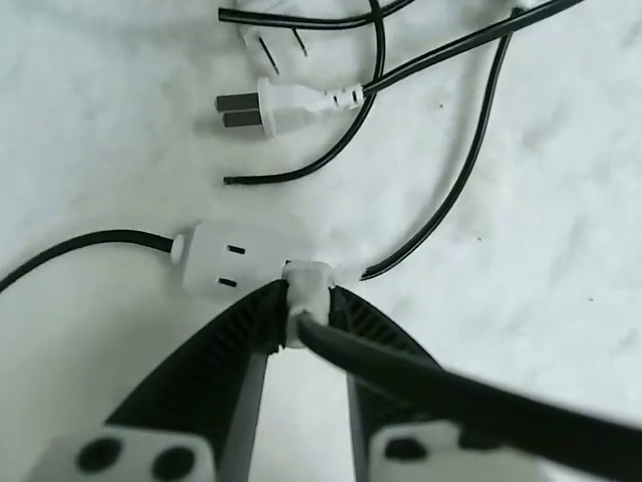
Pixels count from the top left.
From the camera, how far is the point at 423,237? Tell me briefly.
Approximately 17.6 centimetres.

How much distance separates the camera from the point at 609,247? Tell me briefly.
The point at 609,247 sits about 17.5 centimetres away.

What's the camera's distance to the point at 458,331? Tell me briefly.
Looks like 17.7 centimetres.

